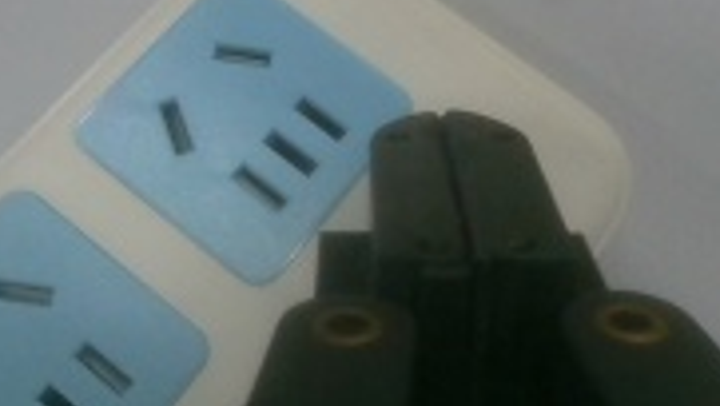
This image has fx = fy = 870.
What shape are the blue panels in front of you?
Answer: They are squares with rounded corners.
does the camera sit more than 20 cm from the power strip at (121, 248)
Answer: no
how far away is the point at (674, 145) from the power strip at (121, 248)
Answer in a sentence.
Answer: The real-world distance between the power strip at (121, 248) and the point at (674, 145) is approximately 9.8 cm.
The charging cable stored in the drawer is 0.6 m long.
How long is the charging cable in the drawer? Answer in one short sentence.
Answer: The charging cable is 0.6 m long.
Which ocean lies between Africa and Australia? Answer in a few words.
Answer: The Indian Ocean
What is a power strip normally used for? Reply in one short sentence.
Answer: It is used to plug several electrical devices into one power supply.
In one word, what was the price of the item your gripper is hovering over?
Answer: Unknown
